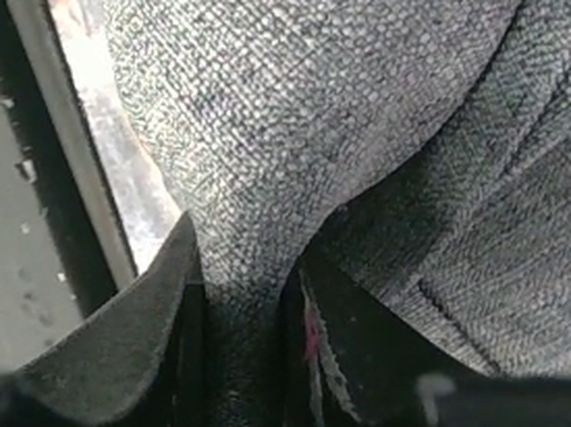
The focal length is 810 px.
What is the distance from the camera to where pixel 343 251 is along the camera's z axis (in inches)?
5.19

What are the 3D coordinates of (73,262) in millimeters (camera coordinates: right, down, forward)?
(-53, 12, 203)

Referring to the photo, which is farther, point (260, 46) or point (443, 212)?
point (443, 212)

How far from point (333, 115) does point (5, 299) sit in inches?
6.01

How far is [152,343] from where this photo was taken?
8.9cm

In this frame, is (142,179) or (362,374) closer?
(362,374)

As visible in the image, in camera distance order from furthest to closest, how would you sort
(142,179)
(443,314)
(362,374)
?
(142,179) > (443,314) > (362,374)

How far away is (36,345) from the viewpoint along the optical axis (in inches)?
8.78

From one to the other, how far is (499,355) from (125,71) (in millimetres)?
86

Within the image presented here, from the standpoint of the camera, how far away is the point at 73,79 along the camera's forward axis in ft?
0.57

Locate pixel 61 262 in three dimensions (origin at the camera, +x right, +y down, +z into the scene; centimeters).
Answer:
(-5.6, 1.2, 20.3)

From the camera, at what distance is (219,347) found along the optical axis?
11.1 centimetres

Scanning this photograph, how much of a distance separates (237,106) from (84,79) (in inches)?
3.28

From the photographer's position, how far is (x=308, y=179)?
0.328 ft

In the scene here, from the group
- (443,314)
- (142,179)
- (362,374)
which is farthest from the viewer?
(142,179)

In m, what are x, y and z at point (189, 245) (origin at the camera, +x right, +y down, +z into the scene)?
(-0.014, 0.005, 0.124)

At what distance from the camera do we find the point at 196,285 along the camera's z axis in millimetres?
110

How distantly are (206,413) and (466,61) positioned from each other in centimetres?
5.7

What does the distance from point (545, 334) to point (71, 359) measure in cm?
8.7

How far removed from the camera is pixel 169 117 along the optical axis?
0.10 meters

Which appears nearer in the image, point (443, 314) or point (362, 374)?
point (362, 374)

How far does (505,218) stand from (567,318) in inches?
0.84

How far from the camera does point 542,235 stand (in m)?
0.13
